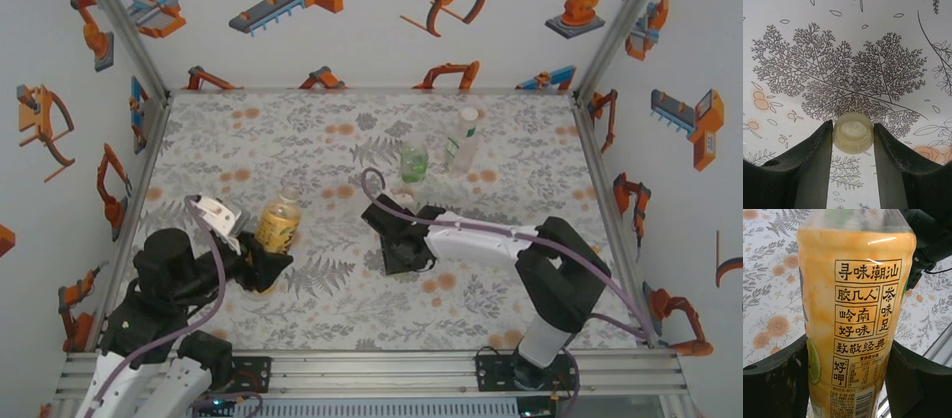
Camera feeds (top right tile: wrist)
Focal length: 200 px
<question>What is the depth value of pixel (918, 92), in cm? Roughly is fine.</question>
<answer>15cm</answer>
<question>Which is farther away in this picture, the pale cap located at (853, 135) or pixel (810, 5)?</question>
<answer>The pale cap located at (853, 135)</answer>
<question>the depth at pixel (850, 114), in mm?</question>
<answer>148mm</answer>
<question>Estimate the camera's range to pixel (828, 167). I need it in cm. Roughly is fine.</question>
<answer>12cm</answer>
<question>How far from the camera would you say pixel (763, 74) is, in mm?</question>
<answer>148mm</answer>
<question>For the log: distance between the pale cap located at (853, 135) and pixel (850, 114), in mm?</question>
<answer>15mm</answer>
